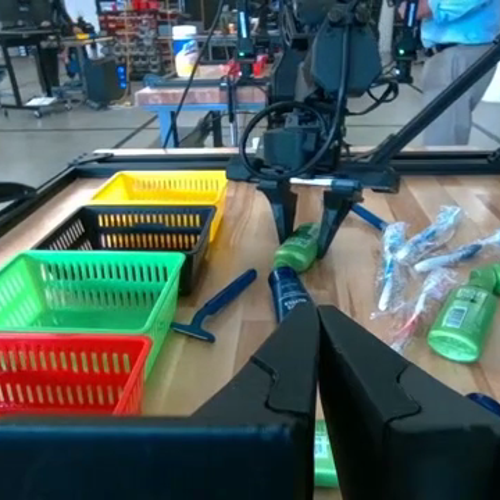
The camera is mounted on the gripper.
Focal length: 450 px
Q: What's the distance from the claw tips to the green bottle seen at (296, 252)? Measure in millimetres. Digits only.
A: 351
